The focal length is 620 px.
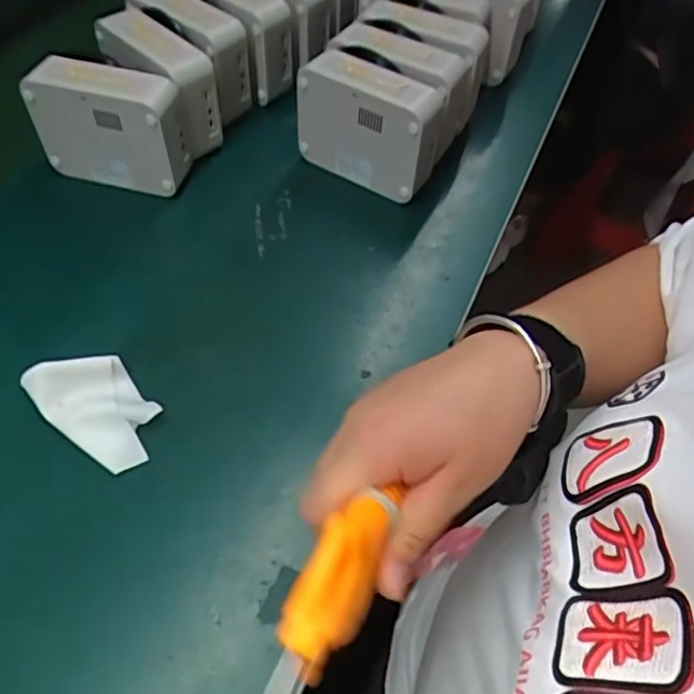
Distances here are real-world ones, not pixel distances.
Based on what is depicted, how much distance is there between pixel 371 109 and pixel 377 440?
1.128 feet

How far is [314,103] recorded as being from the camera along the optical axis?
54.9 cm

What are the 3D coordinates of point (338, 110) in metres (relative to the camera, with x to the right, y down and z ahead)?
(-0.007, -0.201, 0.530)

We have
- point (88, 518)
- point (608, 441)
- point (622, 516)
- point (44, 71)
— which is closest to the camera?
point (622, 516)

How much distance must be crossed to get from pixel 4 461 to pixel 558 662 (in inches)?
14.28

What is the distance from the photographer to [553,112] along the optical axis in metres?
0.653

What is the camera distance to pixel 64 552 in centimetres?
39.6

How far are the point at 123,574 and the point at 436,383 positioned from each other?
24.3cm

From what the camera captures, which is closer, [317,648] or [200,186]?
[317,648]

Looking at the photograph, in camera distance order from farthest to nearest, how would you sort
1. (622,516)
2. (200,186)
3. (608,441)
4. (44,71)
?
1. (200,186)
2. (44,71)
3. (608,441)
4. (622,516)

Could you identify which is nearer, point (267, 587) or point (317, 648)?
point (317, 648)

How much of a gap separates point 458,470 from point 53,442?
0.297m

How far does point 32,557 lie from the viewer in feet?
1.284

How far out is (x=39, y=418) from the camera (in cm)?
44.1

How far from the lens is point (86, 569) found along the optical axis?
39.2 centimetres

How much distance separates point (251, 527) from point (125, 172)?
1.135 ft

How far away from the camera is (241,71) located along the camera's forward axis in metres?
0.583

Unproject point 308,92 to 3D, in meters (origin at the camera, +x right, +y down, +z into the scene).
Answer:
(-0.033, -0.222, 0.543)

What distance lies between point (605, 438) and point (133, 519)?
11.68 inches

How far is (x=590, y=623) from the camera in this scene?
9.96 inches

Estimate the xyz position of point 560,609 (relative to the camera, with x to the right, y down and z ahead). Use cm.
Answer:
(9.2, 11.3, 26.9)

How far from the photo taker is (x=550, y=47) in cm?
69.1
